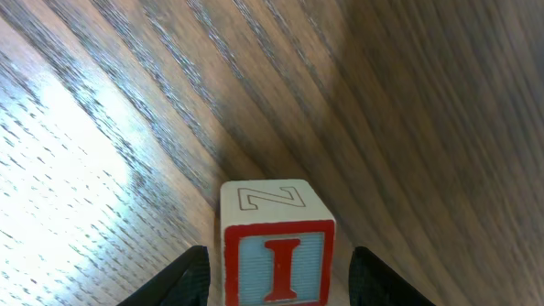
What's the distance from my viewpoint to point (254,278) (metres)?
Depth: 0.079 metres.

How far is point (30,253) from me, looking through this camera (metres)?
It's 0.098 metres away.

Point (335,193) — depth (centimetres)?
11.1 centimetres from the camera.

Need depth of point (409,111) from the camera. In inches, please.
4.2 inches from the camera.

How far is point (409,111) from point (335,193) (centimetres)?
Straight line: 4.1 centimetres.

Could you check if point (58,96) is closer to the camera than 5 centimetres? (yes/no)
no

